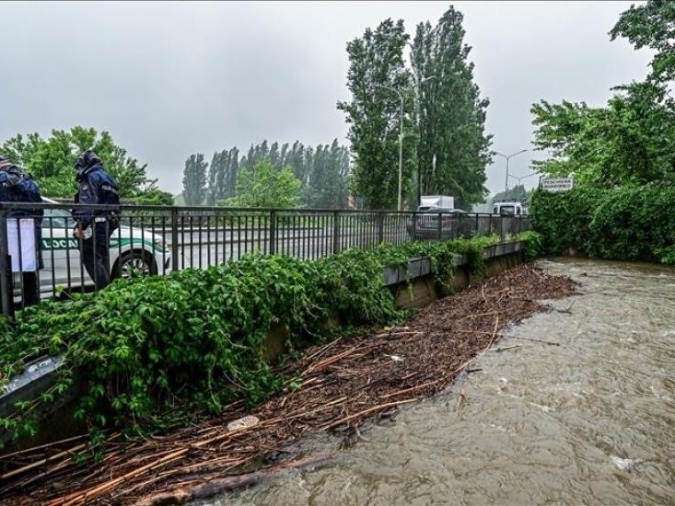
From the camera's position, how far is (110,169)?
69.0ft

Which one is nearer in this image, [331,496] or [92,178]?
[331,496]

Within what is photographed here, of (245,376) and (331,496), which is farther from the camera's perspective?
(245,376)

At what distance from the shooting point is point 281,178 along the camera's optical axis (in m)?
35.9

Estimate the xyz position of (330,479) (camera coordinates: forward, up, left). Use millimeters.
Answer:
(2992, -1620, 52)

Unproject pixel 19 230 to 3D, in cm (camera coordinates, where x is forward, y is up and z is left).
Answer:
(363, 20, 275)

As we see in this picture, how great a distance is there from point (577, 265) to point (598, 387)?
12.3 m

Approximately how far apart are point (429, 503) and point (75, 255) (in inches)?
176

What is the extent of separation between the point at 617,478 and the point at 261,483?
8.41ft

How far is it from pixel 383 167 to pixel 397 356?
24.3 metres

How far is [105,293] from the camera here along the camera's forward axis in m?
3.61

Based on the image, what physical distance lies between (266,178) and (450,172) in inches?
622

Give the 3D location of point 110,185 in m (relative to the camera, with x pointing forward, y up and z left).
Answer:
(5.07, 0.82, 2.75)

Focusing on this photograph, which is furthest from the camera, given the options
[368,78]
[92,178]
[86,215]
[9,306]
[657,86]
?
[368,78]

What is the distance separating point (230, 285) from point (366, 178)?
988 inches

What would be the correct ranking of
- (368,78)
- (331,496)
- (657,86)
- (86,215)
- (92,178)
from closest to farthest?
(331,496)
(86,215)
(92,178)
(657,86)
(368,78)

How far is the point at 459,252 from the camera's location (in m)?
10.1

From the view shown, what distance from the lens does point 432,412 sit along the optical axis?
13.0 feet

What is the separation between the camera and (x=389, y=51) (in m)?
28.4

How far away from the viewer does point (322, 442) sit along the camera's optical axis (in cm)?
345

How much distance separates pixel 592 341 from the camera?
628 centimetres

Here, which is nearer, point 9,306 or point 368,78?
point 9,306

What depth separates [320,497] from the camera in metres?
2.82
